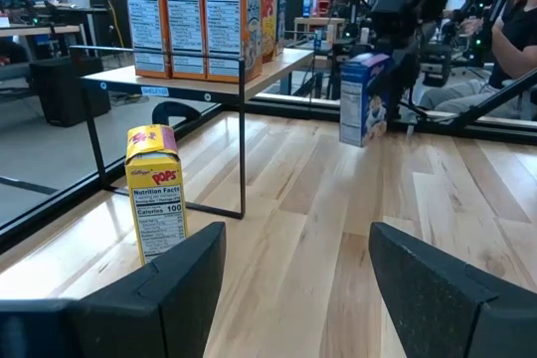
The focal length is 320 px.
If the image were flipped top to bottom before planning, on which side, left or right, would the blue cereal box @ x=366, y=69 appear?

right

To protect a centred gripper from the yellow cereal box @ x=152, y=165, on which side should a bumper pad go, right or left?

left

